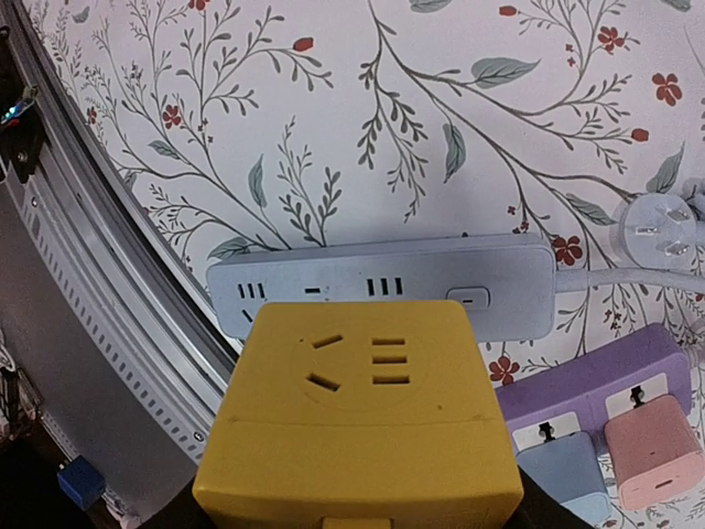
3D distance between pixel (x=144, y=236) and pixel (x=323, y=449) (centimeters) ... 24.7
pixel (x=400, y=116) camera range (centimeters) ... 16.5
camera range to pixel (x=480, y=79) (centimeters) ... 14.9
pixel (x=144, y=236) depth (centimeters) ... 25.1
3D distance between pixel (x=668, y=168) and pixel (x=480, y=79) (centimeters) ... 10.0
